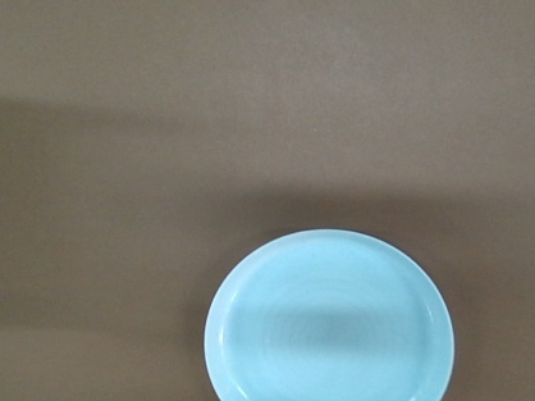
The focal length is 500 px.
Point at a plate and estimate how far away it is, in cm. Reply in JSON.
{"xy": [329, 333], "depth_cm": 38.1}
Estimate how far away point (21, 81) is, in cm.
35.2
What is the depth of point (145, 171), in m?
0.362
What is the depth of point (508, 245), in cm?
35.6
